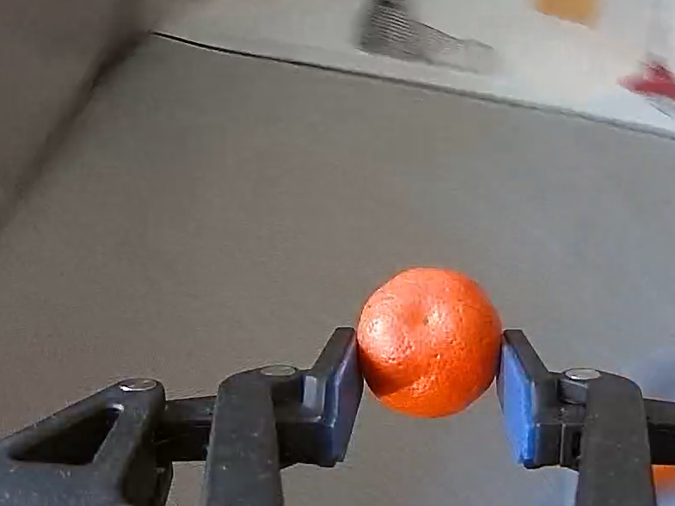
[request] Measure the width of the orange at pixel (429, 332) from the image. (in cm) Digits only.
[reply] 3.0
